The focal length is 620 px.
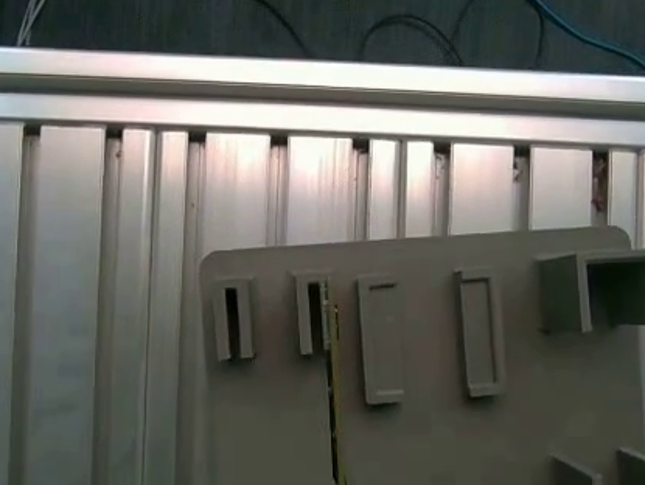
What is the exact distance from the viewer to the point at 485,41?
1211mm

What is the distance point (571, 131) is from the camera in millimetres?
311

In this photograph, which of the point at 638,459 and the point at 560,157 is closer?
the point at 638,459

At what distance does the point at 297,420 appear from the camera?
283 millimetres

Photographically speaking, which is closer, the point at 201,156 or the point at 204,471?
the point at 204,471

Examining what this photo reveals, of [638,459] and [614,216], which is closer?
[638,459]

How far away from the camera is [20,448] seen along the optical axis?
28.0 centimetres

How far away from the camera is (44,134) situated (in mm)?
297

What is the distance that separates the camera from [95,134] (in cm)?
29.9

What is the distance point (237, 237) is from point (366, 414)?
10.4cm

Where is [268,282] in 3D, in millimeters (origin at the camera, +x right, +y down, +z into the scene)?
(-25, 19, 287)

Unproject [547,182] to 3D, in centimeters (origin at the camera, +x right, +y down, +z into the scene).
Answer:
(11.0, -2.9, 30.9)

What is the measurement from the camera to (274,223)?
0.995 ft

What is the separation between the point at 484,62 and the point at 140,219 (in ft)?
3.43

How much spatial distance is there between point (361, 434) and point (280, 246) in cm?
9.6

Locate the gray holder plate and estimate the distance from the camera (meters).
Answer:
[431, 459], 0.285 meters

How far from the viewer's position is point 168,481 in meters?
0.28

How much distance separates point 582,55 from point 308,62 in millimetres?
1076
